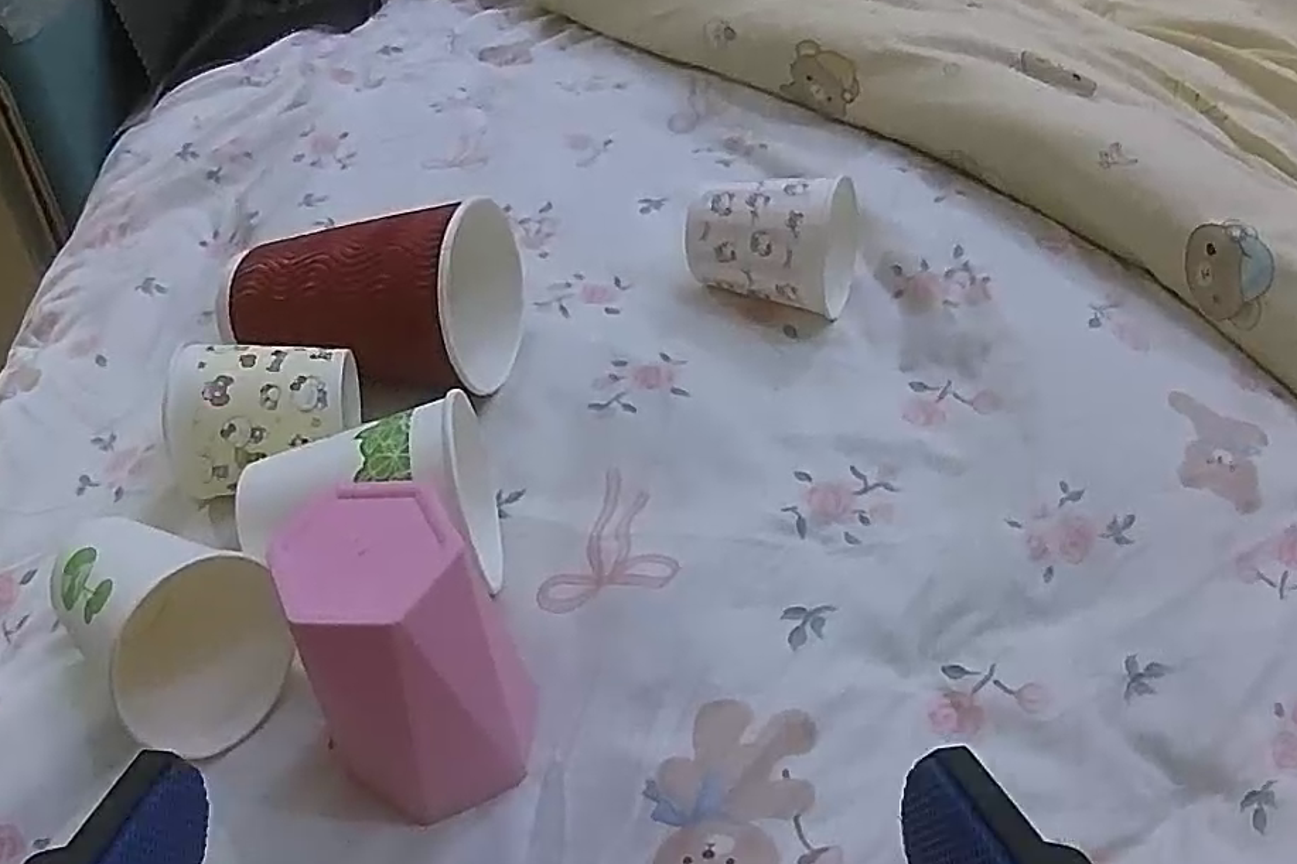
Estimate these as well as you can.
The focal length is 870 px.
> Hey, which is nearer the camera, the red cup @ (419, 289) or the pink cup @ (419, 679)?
pink cup
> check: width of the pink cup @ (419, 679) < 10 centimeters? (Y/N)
Y.
